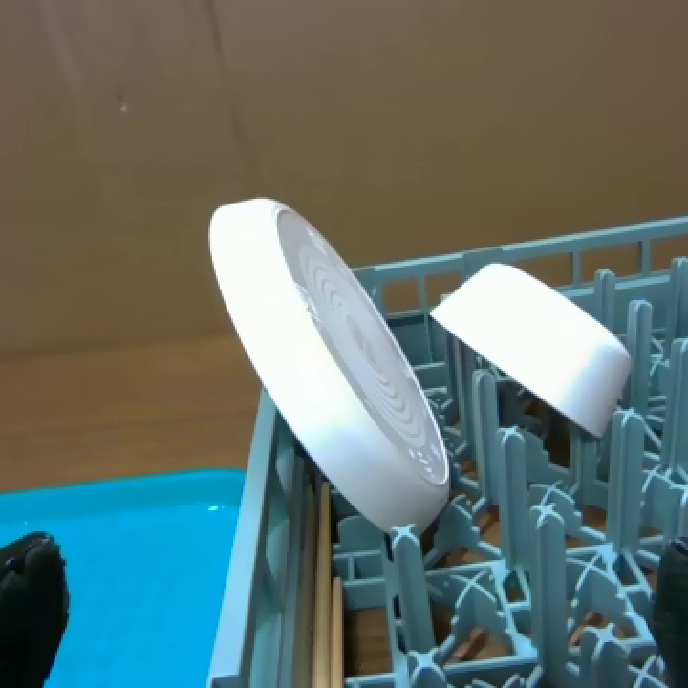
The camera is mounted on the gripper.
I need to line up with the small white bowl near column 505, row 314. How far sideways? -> right by 0.073 m
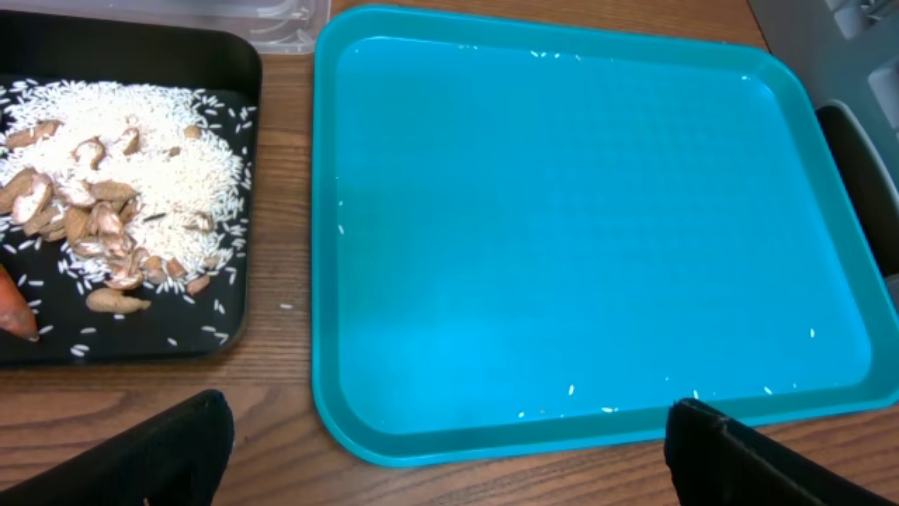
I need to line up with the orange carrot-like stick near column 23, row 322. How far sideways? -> left by 0.205 m
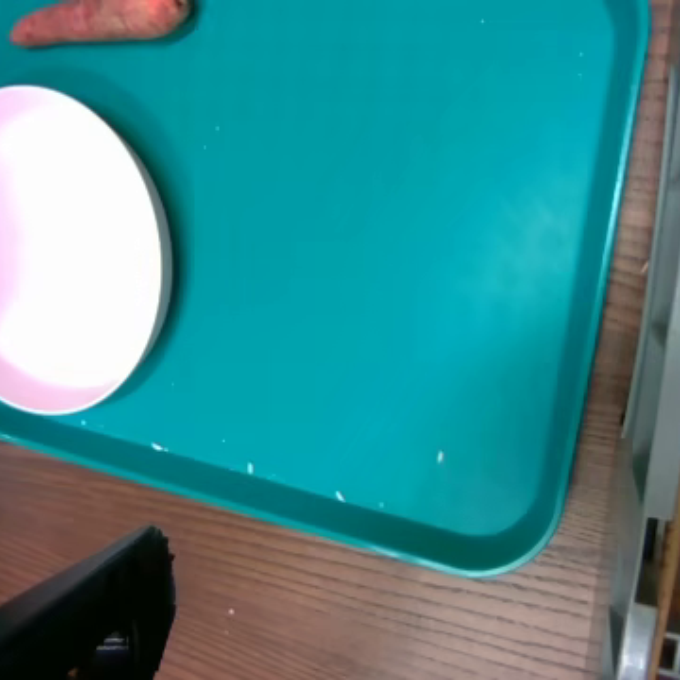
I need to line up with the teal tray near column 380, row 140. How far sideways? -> left by 0.026 m
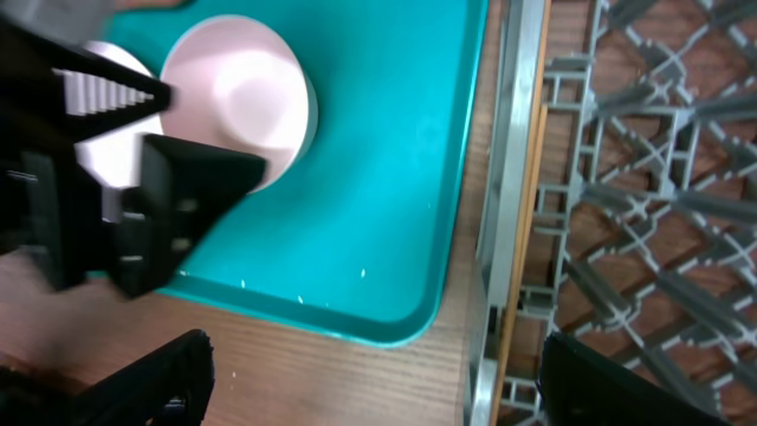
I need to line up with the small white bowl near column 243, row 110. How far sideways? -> left by 0.109 m
